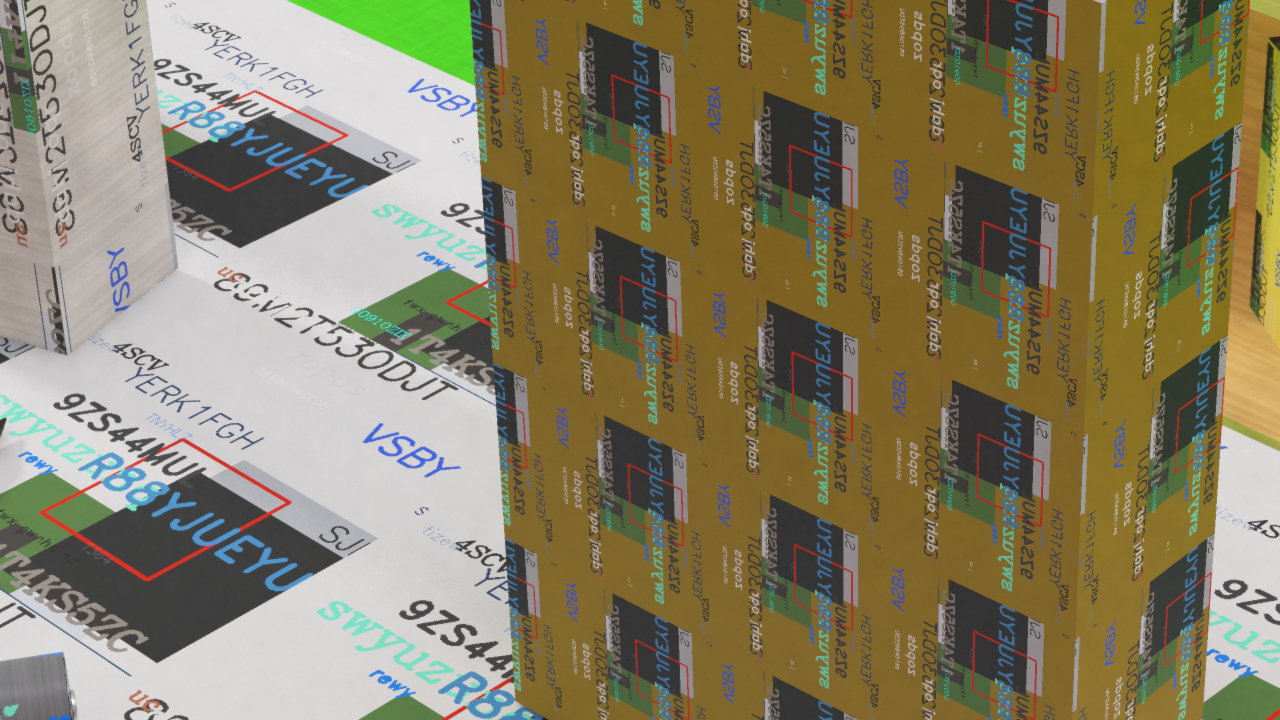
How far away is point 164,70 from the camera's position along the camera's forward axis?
4.349ft

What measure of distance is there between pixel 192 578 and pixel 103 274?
15.6 cm

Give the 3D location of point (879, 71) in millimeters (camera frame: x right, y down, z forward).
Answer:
(54, -65, 778)

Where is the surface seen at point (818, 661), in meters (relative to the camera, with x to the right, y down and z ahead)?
(0.045, 0.076, 0.881)

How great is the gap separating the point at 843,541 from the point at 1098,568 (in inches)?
2.89

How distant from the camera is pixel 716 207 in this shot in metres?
0.835

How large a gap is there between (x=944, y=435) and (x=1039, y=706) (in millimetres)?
71

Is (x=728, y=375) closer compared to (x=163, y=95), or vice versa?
(x=728, y=375)

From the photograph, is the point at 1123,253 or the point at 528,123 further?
the point at 528,123

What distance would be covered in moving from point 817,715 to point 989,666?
6.9 cm

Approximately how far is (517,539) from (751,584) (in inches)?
3.48

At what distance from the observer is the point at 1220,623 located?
1.005 meters

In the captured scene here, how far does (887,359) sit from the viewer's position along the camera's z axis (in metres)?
0.816

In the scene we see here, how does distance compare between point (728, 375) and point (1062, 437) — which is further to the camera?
point (728, 375)

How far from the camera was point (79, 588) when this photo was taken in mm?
1038

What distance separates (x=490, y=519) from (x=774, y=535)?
206 mm

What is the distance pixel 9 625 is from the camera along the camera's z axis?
1.023 metres

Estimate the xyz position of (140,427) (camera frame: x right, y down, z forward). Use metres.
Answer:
(-0.160, 0.022, 1.113)

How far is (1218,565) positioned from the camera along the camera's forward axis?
102.9 centimetres

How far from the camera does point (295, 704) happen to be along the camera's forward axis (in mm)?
987

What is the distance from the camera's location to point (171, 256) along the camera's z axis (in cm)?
119.1

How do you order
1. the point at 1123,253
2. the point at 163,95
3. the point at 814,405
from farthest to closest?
the point at 163,95 > the point at 814,405 > the point at 1123,253

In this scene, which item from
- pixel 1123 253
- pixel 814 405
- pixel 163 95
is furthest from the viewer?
pixel 163 95
